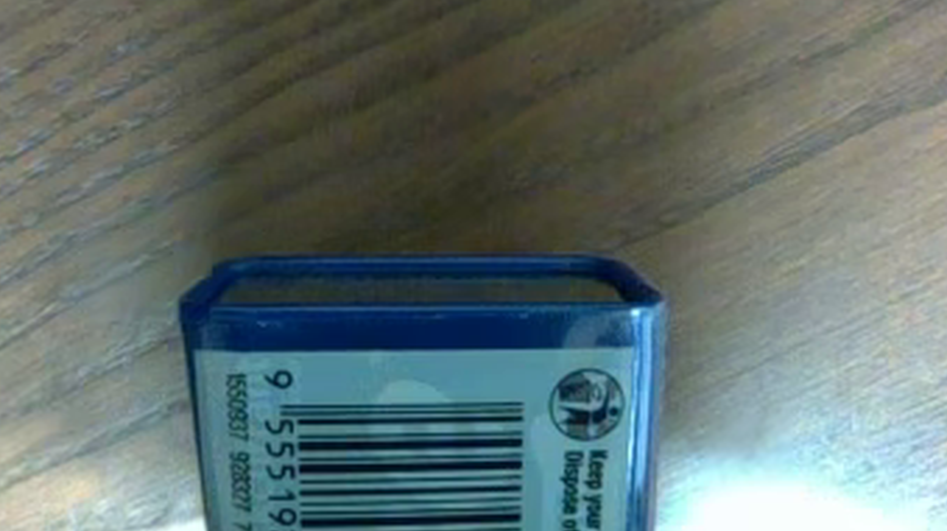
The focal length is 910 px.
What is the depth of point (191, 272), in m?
0.11
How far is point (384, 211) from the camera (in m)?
0.11
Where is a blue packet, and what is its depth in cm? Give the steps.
Position in the image: (423, 314)
Edges: (205, 524), (652, 524)
Span in pixels = 652 − 205 = 447 px
Actual span ≈ 3.6 cm
Depth = focal length × actual span ÷ span in pixels = 910 × 3.6 ÷ 447 = 7.3 cm
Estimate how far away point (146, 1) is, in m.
0.11
